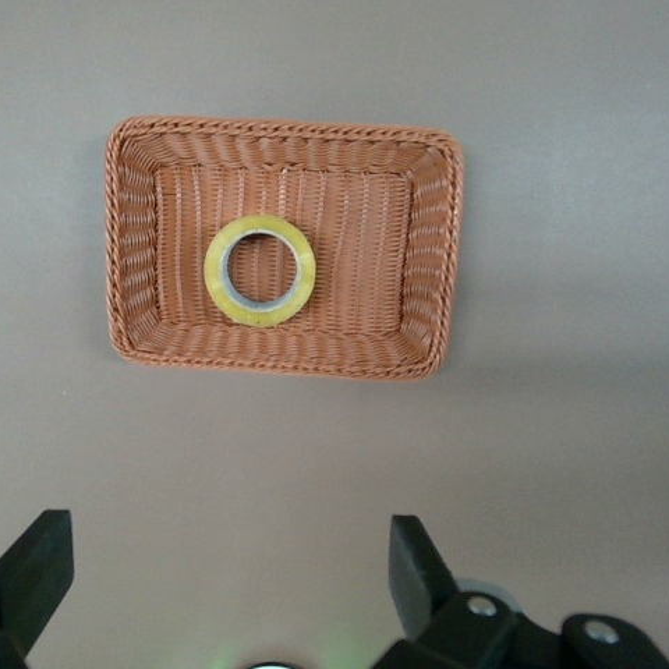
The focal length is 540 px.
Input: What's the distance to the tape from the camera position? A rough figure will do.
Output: Approx. 56 centimetres
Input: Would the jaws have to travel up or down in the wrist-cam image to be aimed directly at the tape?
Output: Up
